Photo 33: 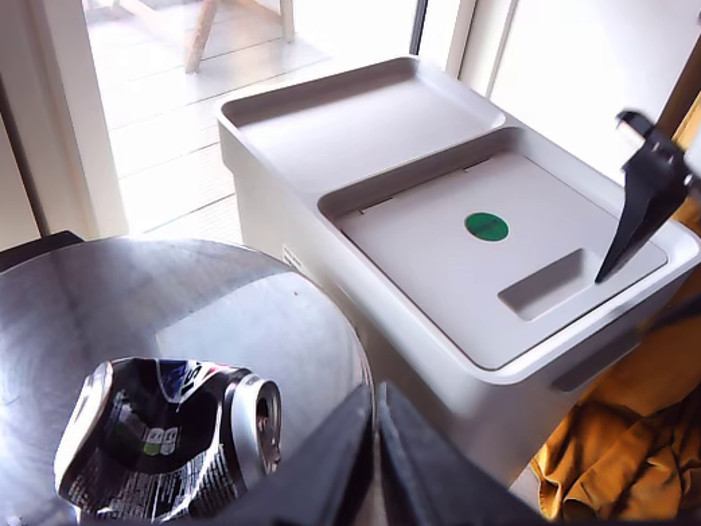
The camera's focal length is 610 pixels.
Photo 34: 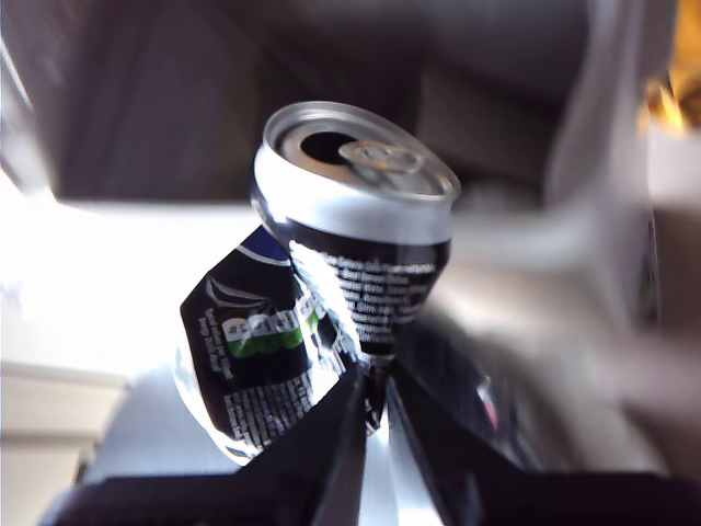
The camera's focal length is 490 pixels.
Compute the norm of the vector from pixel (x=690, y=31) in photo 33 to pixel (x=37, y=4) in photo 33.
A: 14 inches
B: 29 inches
B
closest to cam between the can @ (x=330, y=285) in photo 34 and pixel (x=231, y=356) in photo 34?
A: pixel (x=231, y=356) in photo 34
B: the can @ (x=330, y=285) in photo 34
B
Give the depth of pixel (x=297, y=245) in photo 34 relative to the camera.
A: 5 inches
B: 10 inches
A
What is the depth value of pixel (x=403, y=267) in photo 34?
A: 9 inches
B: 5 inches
B
